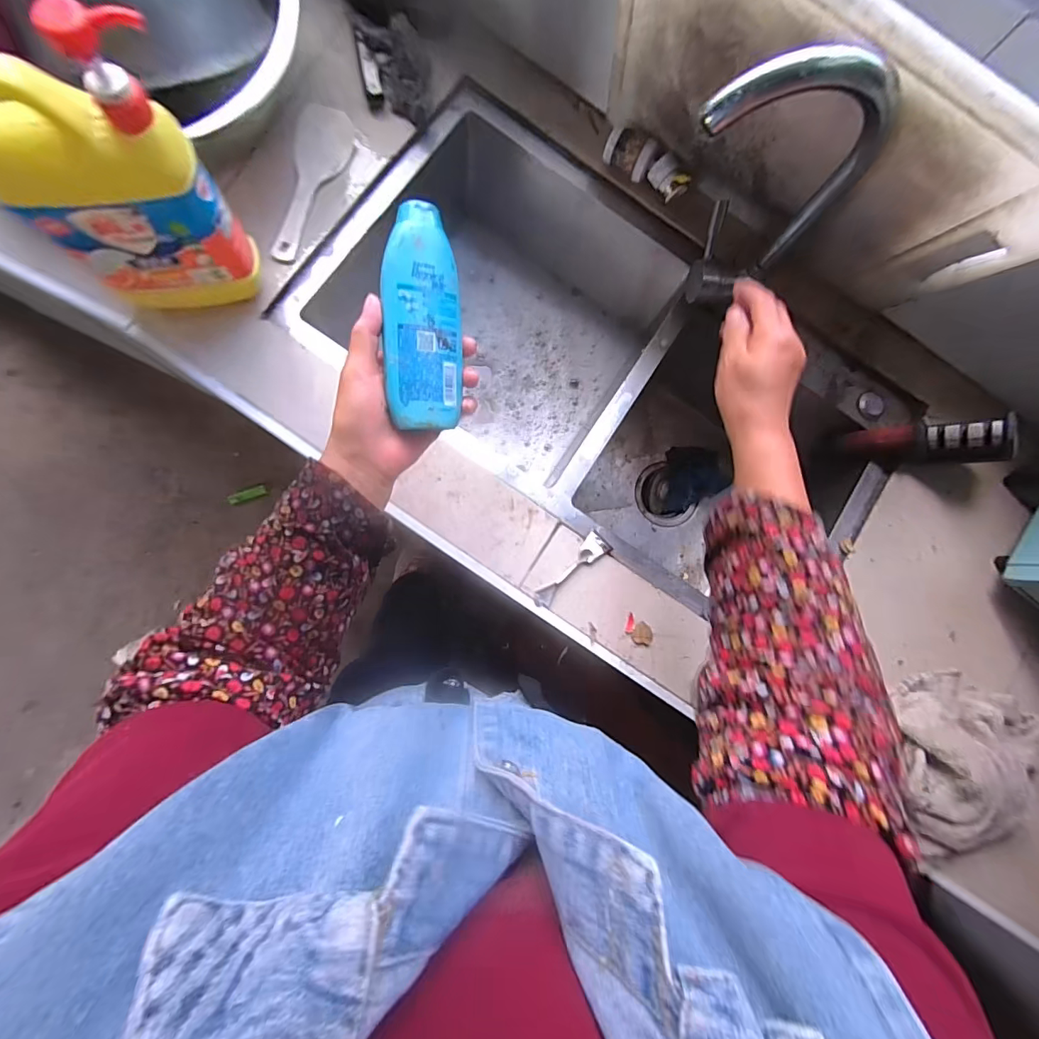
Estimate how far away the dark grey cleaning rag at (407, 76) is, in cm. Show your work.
Edges: (405, 13), (408, 120)
Physical size ≈ 12.5 cm
Size in the image = sqrt((408 - 405)^2 + (120 - 13)^2) = 107 px
Focal length ≈ 450 px
Depth = focal length * physical size / size in the image = 450 * 12.5 / 107 = 52.6 cm
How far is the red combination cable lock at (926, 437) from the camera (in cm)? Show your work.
Edges: (839, 452), (1018, 433)
Physical size ≈ 22.5 cm
Size in the image = sqrt((1018 - 839)^2 + (452 - 433)^2) = 180 px
Depth = focal length * physical size / size in the image = 450 * 22.5 / 180 = 56.2 cm
